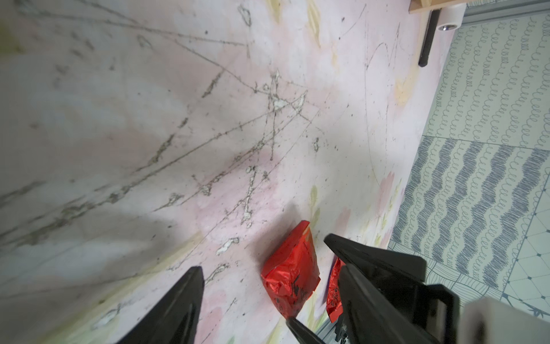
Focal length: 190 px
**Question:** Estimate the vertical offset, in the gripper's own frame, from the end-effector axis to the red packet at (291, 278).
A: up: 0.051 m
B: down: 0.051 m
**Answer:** B

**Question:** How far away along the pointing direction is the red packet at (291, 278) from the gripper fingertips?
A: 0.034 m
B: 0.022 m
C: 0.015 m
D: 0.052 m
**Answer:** A

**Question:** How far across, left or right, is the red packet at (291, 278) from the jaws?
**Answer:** right: 0.015 m

